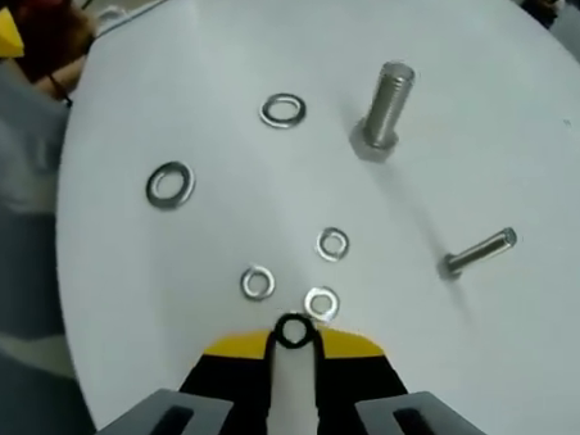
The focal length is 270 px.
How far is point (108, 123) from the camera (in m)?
0.203
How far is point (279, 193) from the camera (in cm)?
16.9
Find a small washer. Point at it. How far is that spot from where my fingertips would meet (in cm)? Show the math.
Where the fingertips would meet: pixel (292, 336), depth ≈ 12.5 cm
Small washer: pixel (280, 122), depth ≈ 19.1 cm
Forward = object depth − fingertip depth = 19.1 − 12.5 = 6.6 cm
Right of the fingertips ≈ -0.7 cm
Down from the fingertips ≈ -12.6 cm
Straight-line distance = √(forward² + right² + down²) = √(6.6² + (-0.7)² + (-12.6)²) = 14.2 cm
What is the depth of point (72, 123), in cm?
20.9
